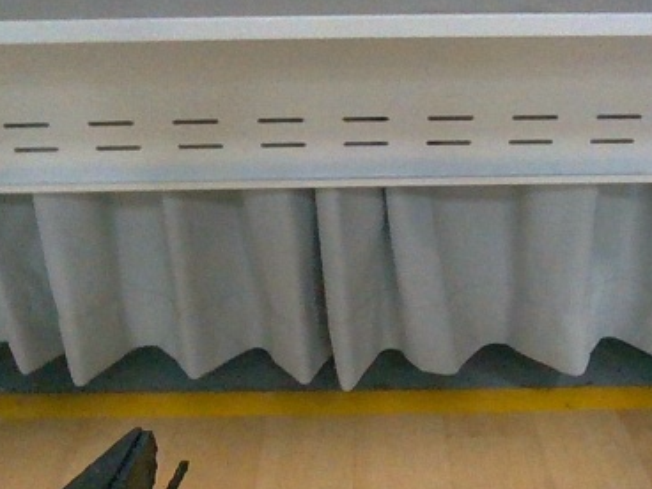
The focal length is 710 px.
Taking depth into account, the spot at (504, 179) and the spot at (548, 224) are 3.8 inches apart.
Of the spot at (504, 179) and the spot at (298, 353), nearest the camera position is the spot at (504, 179).
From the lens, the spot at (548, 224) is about 33.6 inches away.
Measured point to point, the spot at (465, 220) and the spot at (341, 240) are 6.2 inches apart.
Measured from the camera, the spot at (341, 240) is 33.0 inches away.
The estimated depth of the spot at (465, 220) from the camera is 34.2 inches.
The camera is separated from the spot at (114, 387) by 40.1 inches.
